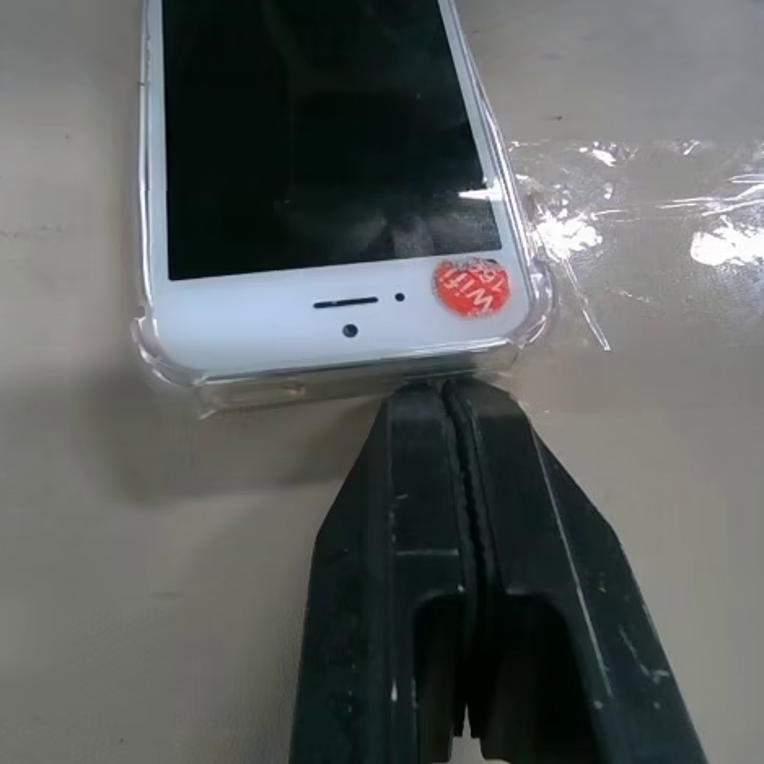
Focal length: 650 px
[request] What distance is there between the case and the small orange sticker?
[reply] 46 mm
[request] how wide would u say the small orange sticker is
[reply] 11 mm
